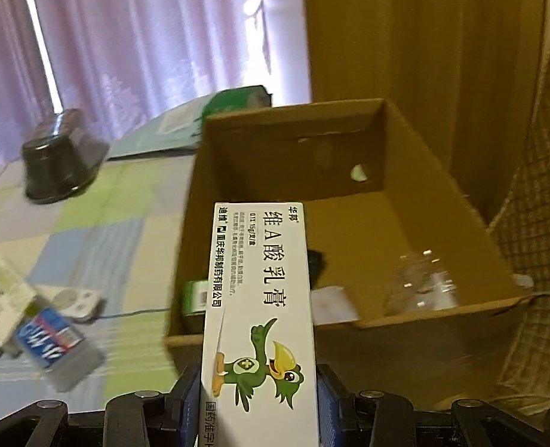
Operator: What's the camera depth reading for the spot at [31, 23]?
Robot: 131.3 cm.
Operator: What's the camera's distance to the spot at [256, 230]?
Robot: 16.6 cm.
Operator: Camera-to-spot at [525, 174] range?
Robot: 78.8 cm.
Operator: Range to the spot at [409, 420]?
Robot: 8.1 cm.
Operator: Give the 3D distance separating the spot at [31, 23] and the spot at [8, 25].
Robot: 9.7 cm.
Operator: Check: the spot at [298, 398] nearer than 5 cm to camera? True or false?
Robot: False.
